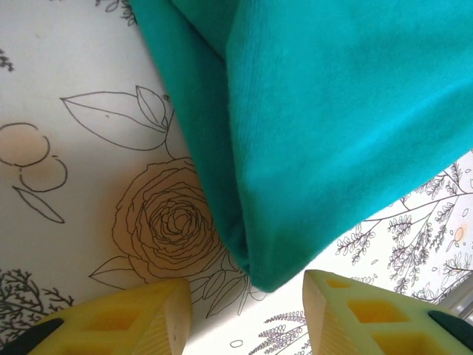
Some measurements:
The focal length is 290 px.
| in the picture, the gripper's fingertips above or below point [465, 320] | above |
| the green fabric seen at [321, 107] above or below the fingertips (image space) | above |
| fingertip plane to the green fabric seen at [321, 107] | 17 mm |
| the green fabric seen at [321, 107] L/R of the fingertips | right |
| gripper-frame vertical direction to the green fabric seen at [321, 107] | up |
